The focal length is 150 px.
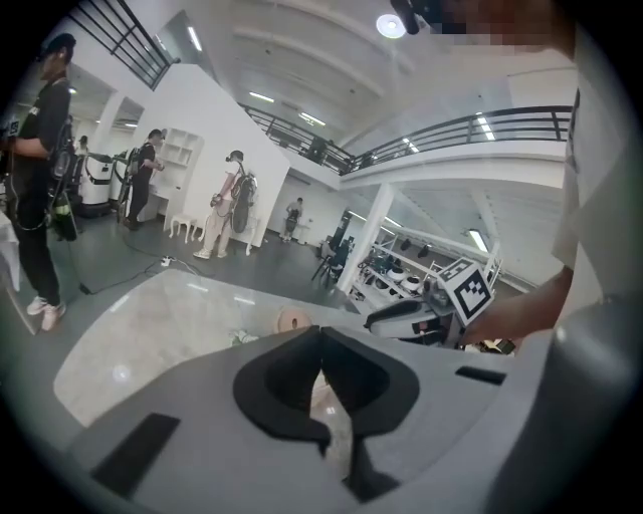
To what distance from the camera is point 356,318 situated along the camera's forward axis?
0.903 metres

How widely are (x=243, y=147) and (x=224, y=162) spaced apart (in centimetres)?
48.4

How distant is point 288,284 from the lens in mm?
2522

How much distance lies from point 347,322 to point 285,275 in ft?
6.986

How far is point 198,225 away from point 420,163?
4311 millimetres

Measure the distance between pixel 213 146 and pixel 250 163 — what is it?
2.810 feet

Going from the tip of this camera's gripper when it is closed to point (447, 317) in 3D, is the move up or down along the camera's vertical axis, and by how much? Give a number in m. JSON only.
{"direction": "down", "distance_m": 0.033}

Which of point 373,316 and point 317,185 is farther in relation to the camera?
point 317,185

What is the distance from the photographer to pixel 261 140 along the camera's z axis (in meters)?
2.538

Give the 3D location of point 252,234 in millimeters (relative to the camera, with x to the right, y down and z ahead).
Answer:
(-1319, -374, 2787)

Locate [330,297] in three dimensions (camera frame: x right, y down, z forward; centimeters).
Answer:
(17.1, 80.8, 270.2)

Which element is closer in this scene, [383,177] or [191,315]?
[191,315]

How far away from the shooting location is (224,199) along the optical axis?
191.7cm

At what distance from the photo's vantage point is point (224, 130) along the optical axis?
7.184 ft

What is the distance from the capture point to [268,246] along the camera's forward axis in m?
3.849

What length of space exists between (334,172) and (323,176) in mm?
405

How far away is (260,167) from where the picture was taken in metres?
2.736

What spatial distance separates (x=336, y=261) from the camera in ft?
10.046

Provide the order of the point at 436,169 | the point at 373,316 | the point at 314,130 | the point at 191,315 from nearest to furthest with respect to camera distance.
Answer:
1. the point at 373,316
2. the point at 191,315
3. the point at 436,169
4. the point at 314,130

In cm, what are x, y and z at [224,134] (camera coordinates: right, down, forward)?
(-189.4, -236.6, 222.4)

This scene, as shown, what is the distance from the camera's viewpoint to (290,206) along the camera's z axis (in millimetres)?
4870

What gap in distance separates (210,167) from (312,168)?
2867 mm

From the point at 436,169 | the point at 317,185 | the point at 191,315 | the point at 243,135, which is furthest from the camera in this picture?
the point at 317,185

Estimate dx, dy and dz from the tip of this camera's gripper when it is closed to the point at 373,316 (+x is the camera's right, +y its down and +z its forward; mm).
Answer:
(78, 50, 120)

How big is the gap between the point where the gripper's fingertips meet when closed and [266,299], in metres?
0.626

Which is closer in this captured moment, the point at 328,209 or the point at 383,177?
the point at 383,177

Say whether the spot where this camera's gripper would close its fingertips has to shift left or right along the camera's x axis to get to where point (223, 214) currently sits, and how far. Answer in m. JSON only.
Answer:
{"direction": "left", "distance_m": 1.454}
